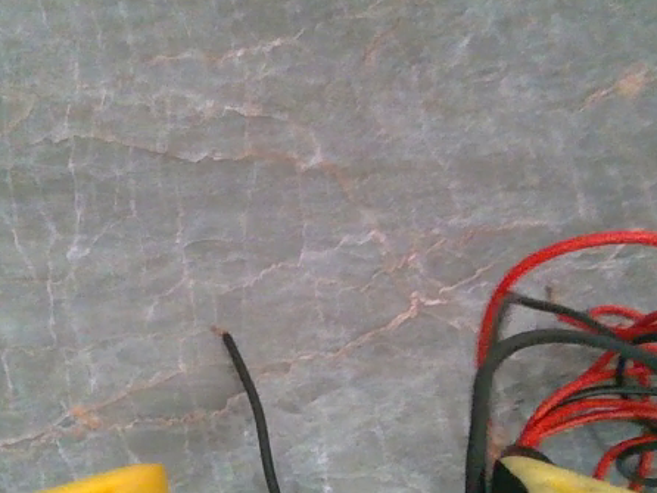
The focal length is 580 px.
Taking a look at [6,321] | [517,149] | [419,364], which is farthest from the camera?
[517,149]

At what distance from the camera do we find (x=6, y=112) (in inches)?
8.13

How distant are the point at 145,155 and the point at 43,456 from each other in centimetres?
10.9

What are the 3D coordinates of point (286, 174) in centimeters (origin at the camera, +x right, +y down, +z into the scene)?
(-1.6, -2.7, 22.3)

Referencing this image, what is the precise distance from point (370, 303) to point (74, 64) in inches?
5.59

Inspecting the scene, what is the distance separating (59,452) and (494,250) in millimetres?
173

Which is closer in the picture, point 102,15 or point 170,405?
point 170,405

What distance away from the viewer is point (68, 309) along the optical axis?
0.192m

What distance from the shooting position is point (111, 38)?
8.78 inches

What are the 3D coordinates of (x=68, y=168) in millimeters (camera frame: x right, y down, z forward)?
(-93, -28, 206)

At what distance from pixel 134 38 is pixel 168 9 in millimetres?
19

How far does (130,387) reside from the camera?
18.9 cm

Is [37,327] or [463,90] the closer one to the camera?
[37,327]

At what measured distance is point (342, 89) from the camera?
239 mm

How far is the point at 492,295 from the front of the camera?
0.743 ft

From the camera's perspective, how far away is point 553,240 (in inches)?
9.44

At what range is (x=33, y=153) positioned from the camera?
0.204 metres
